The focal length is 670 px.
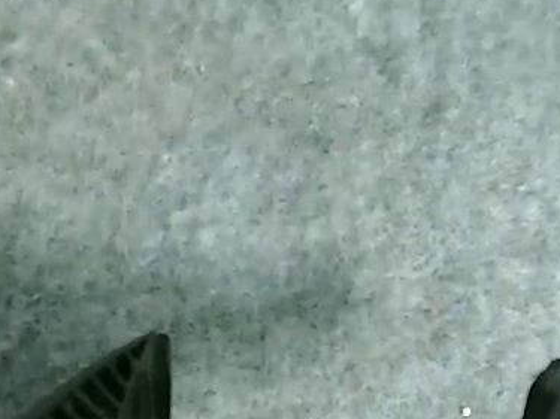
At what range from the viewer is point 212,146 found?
0.16 metres

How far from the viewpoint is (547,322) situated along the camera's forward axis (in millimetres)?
161

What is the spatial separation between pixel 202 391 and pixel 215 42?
3.29 inches

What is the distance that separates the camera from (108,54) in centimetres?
16.2

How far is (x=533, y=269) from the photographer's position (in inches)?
6.38

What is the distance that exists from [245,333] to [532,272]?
0.07 meters

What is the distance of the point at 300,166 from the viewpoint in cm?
16.2

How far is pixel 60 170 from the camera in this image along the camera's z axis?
158 mm

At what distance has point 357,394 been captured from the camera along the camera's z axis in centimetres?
15.6

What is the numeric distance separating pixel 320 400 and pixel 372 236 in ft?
0.13

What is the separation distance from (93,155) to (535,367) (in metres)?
0.11

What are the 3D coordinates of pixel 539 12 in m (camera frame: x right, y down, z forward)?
(0.062, -0.048, 0.170)

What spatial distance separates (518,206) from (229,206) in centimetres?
6.8

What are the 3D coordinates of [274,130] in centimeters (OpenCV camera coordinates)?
(-0.1, -1.9, 16.2)

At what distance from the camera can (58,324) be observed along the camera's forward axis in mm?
153

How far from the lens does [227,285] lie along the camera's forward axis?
0.16 metres

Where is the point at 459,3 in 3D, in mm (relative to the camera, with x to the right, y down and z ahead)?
(43, -50, 170)

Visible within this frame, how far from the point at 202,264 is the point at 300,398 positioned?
1.52 inches
